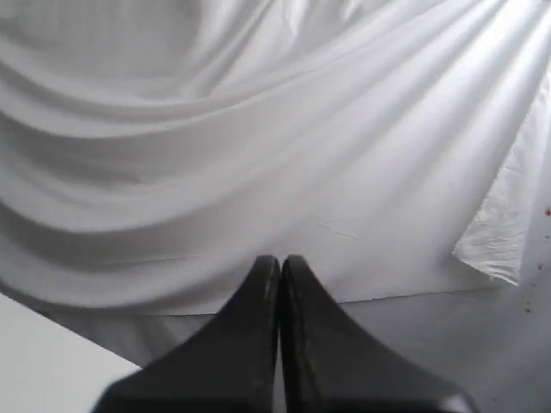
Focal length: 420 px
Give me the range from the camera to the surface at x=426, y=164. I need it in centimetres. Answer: 104.7
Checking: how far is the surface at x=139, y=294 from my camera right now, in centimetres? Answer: 144.9
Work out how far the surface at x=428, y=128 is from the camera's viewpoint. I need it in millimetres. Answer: 1031
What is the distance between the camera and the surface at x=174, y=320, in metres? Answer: 1.418
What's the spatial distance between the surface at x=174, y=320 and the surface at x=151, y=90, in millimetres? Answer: 754
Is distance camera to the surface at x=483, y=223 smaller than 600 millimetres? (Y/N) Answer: N.
